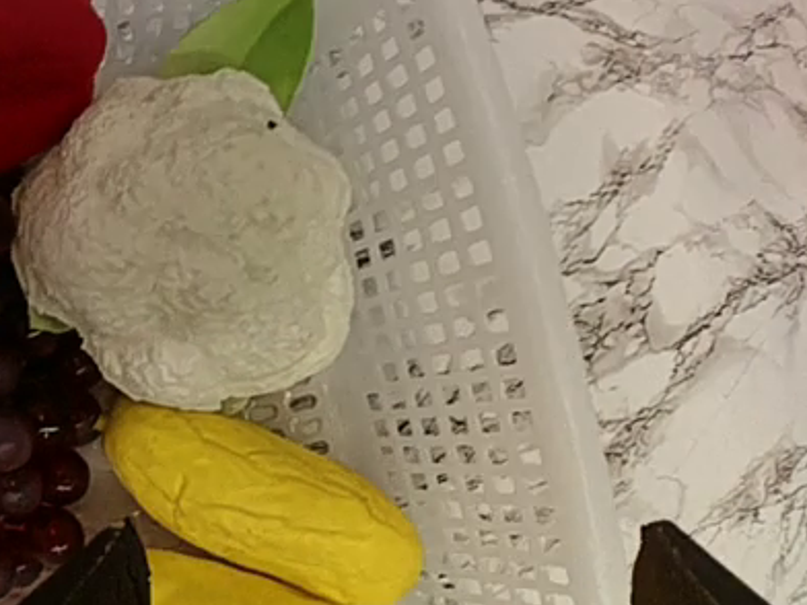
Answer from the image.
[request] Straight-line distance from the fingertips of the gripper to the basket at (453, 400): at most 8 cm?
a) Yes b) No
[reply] b) No
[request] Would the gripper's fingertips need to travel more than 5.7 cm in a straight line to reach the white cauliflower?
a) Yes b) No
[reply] a) Yes
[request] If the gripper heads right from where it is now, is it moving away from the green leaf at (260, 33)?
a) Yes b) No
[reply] a) Yes
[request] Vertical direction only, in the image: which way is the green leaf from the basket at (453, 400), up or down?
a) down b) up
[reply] b) up
